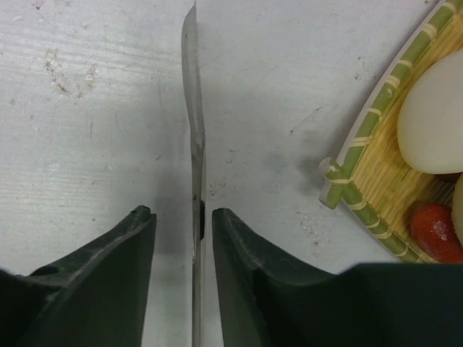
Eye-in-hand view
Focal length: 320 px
Query: How far to go forward till I'm level with the smooth pale ball at 447,119?
Result: 1.8 cm.
Query: Work out how far left or right the smooth pale ball at 447,119 is from the claw.
(1) right: 11.1 cm (2) left: 11.1 cm
Result: (1)
